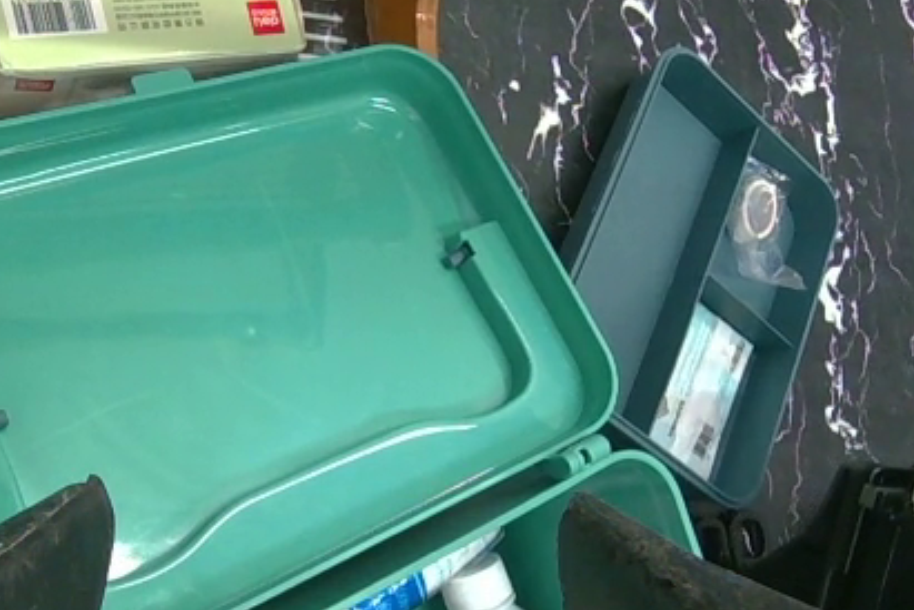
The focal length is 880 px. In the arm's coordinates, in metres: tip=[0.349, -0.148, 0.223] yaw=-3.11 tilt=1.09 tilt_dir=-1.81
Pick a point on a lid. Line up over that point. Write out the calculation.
Lid: at (270, 301)
Where the gripper would land: (145, 518)
Gap right in the image ≈ 0.039 m
Gap up in the image ≈ 0.072 m
Image right, in the arm's axes = (cos(yaw), sin(yaw)) = (cos(-3.11), sin(-3.11)) = (-1.000, -0.032)
Image up, in the arm's axes = (-sin(yaw), cos(yaw)) = (0.032, -1.000)
Move = gap right × image right + gap up × image up = 0.039 × (-1.000, -0.032) + 0.072 × (0.032, -1.000) = (-0.037, -0.073) m
Target = tip + move = (0.349, -0.148) + (-0.037, -0.073) = (0.312, -0.221) m
Length of the move = √((-0.037)² + (-0.073)²) = 0.082 m
Lined up before the move (within 0.02 m)? 0.082 ≥ 0.02, so no
